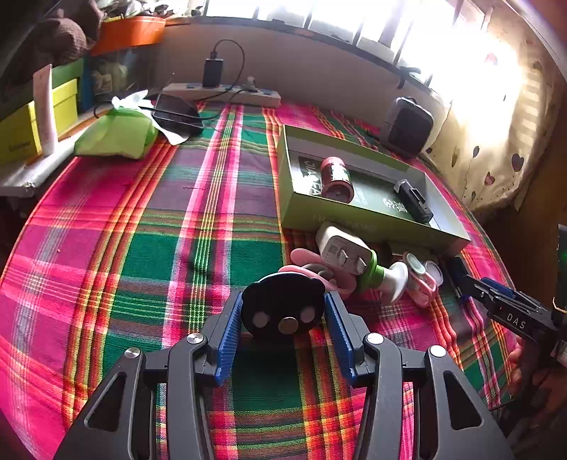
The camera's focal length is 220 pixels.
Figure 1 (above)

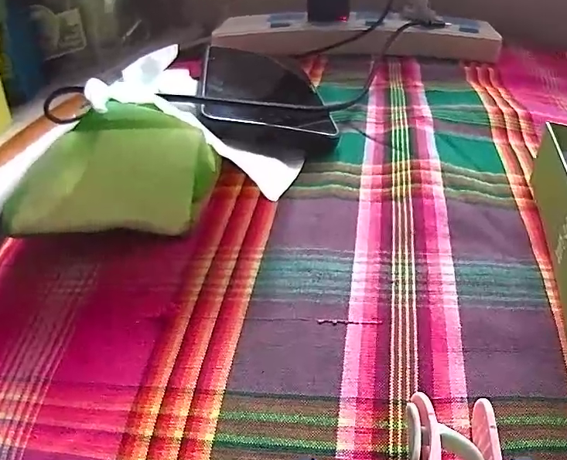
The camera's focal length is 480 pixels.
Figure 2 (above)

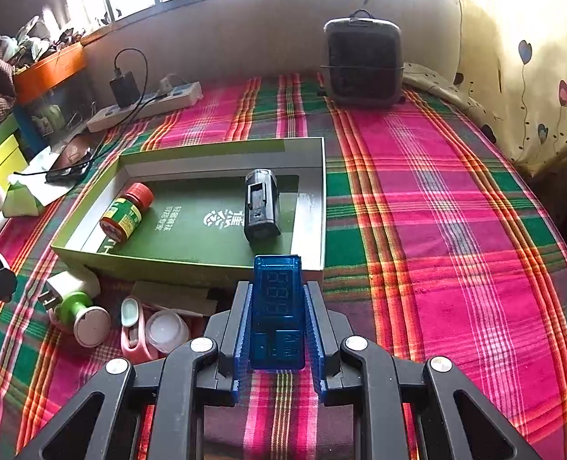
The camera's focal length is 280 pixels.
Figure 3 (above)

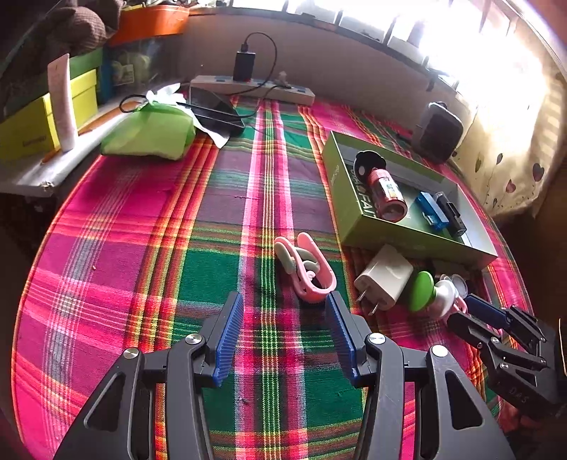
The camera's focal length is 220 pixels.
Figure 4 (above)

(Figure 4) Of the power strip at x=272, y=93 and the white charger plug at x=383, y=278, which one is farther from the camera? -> the power strip
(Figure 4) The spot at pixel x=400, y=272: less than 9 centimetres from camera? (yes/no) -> no
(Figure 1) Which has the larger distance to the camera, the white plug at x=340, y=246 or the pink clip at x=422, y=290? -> the pink clip
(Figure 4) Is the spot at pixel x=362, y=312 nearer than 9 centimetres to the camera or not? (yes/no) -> no
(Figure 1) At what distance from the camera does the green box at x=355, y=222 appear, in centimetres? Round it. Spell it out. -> seventeen centimetres
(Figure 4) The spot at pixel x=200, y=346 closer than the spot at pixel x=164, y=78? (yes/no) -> yes
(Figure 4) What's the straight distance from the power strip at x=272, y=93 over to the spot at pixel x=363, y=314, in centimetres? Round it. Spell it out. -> forty-two centimetres
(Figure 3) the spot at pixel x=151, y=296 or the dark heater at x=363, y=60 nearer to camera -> the spot at pixel x=151, y=296
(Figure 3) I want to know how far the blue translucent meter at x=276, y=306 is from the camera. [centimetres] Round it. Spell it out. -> eleven centimetres
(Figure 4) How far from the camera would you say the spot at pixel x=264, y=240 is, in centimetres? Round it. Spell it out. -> sixteen centimetres
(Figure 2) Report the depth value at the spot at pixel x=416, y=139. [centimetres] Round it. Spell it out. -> twenty-five centimetres
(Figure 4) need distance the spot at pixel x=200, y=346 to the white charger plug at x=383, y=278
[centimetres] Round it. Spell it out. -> twelve centimetres
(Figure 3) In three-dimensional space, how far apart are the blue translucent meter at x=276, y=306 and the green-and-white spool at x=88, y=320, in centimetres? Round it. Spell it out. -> fourteen centimetres
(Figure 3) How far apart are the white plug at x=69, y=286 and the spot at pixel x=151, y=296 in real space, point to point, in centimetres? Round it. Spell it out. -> seven centimetres
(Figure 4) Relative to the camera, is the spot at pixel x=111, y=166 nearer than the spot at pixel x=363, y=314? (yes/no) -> no
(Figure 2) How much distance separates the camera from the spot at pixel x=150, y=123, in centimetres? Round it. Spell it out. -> nineteen centimetres
